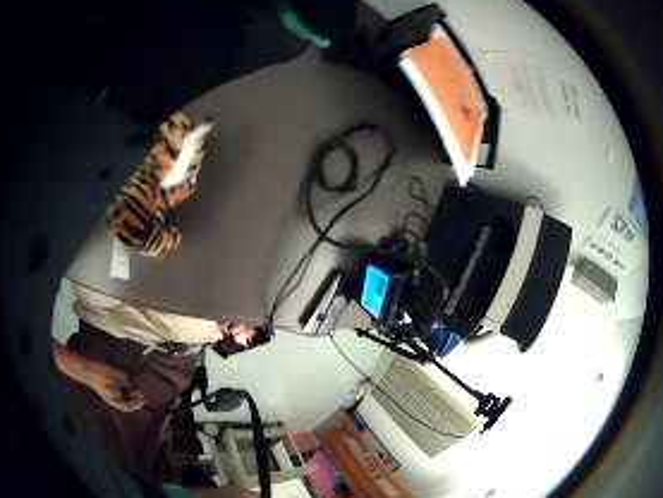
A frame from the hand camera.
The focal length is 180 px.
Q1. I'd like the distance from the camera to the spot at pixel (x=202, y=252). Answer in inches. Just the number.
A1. 8.5

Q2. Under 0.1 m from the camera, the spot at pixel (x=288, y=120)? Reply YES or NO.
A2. NO

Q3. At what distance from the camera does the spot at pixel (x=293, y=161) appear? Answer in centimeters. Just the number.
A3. 24.3

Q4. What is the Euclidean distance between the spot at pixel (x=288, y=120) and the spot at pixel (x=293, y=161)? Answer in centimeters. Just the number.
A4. 6.0

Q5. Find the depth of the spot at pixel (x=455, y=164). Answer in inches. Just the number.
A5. 11.4

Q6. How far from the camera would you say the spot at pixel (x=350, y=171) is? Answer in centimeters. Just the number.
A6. 29.7

